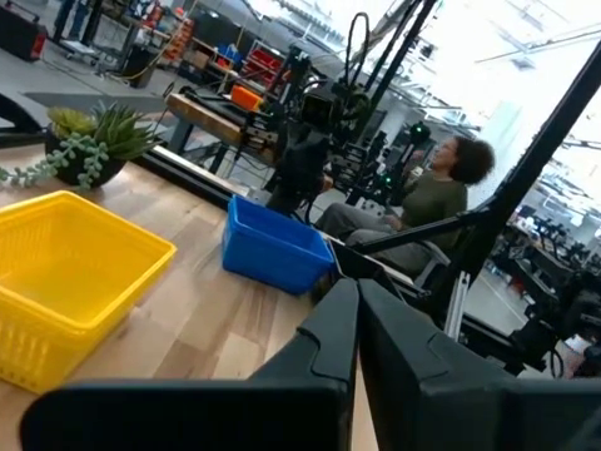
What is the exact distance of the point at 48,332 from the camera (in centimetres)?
25.2

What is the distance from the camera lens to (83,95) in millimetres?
3918

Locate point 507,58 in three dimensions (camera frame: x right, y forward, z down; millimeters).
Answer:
(2157, 4075, -1740)

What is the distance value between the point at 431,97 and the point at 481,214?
13.291 ft

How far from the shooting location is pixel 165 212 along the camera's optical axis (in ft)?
2.030

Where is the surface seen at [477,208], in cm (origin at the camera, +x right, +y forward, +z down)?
(33.9, 75.5, -3.2)

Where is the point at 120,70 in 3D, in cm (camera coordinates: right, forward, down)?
(-213.2, 495.4, -184.2)

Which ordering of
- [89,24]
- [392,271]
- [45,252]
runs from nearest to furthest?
[45,252] < [392,271] < [89,24]

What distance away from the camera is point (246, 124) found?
1782 millimetres

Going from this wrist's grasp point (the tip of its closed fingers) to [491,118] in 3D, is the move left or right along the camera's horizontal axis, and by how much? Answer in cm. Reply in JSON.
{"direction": "right", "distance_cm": 207.0}

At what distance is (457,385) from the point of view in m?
0.053

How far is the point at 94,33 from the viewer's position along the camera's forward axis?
488.7 cm

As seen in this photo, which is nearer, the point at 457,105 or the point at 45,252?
the point at 45,252

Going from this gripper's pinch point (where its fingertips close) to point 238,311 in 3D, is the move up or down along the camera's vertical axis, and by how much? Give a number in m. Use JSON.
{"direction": "down", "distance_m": 0.079}

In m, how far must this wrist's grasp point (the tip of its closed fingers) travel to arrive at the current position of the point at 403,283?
0.746

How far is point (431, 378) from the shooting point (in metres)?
0.057

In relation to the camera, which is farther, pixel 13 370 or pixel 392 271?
pixel 392 271

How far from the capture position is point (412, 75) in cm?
436.6

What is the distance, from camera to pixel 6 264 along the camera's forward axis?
1.115ft

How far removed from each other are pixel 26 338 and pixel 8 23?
15.890ft

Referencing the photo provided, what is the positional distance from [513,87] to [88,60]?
15.812ft

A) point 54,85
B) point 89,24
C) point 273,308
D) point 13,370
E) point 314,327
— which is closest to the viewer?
point 314,327

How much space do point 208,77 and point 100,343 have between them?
4660 millimetres

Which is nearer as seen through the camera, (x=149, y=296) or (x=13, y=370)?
(x=13, y=370)

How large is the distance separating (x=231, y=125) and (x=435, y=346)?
1.744 metres

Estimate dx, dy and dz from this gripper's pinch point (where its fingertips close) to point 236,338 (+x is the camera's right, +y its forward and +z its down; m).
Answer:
(-0.083, 0.315, 0.097)

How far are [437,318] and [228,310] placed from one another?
0.472 metres
